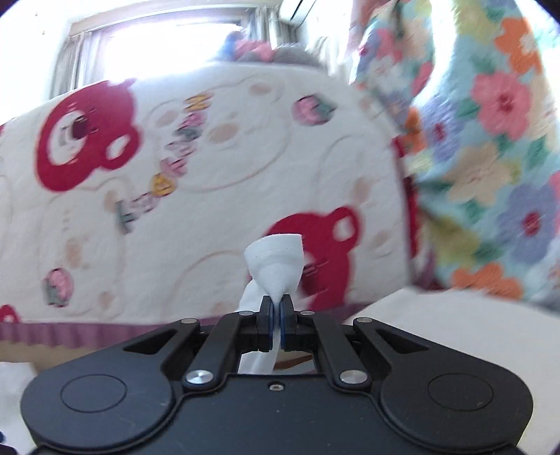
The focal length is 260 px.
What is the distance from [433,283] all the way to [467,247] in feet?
0.321

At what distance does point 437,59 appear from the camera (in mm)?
381

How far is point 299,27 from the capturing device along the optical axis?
174.2cm

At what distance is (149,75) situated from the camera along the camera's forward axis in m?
0.359

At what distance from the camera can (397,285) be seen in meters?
0.439

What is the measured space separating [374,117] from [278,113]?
7.63 inches

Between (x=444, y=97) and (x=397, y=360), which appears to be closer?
(x=397, y=360)

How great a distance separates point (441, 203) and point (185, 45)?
7.718 ft

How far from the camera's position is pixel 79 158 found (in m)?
0.325

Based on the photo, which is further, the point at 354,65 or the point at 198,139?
the point at 354,65

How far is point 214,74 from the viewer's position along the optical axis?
0.379 metres

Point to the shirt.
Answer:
(277,263)

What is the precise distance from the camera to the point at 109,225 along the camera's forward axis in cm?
34.1

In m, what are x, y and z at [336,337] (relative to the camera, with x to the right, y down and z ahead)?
(0.020, 0.029, 0.078)

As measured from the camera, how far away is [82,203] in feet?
1.078

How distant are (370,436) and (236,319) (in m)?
0.065

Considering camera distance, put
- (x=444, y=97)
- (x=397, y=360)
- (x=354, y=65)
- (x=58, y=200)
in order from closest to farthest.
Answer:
(x=397, y=360)
(x=58, y=200)
(x=444, y=97)
(x=354, y=65)

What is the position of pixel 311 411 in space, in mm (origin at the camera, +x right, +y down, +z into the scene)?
(8, 35, 47)
